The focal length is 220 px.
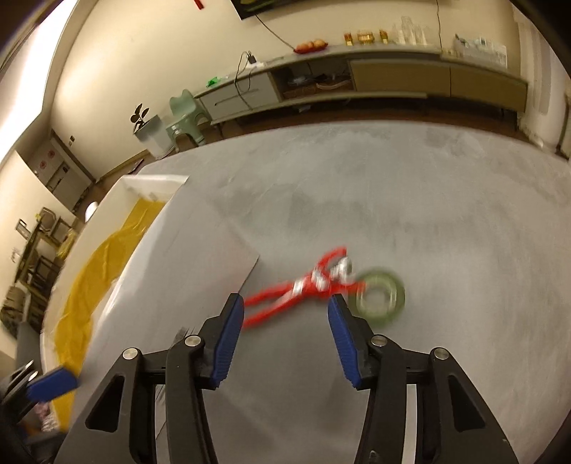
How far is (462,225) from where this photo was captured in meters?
0.17

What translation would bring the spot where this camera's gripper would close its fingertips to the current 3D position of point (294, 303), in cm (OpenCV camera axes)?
(0.7, 1.9, 6.3)

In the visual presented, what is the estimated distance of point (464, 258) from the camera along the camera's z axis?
0.15 m

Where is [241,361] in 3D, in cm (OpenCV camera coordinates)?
(-4.0, 10.9, 17.8)

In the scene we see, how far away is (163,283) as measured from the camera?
0.465 ft

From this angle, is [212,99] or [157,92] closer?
[212,99]

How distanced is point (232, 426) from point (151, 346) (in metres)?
0.10

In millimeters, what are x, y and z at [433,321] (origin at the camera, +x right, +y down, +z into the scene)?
(119, 64, 140)

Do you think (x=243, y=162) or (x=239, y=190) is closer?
(x=239, y=190)

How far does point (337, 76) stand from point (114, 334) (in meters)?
1.57

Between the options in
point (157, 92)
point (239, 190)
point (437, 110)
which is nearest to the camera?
point (239, 190)

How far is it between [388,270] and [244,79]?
1.42 m

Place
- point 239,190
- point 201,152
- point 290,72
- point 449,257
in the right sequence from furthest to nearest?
point 290,72, point 201,152, point 239,190, point 449,257

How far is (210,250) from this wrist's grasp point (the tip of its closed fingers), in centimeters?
8.5

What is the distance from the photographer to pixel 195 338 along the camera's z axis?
0.240 ft

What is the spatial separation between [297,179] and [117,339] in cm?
26.7

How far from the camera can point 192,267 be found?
0.16m

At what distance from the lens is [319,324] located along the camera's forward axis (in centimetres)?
17.5

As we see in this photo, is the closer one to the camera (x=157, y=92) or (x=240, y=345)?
(x=240, y=345)

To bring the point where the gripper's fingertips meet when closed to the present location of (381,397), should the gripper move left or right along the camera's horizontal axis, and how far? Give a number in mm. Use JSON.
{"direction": "right", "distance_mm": 25}

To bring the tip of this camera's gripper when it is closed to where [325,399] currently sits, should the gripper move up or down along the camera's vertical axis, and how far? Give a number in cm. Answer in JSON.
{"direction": "down", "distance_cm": 8.6}

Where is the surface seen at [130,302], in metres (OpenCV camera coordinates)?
(-0.106, 0.041, 0.119)

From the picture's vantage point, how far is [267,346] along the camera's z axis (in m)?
0.18

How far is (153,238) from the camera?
130mm

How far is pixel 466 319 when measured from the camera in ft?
0.41

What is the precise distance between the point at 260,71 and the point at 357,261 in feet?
4.40

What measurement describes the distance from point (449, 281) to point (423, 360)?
127 millimetres
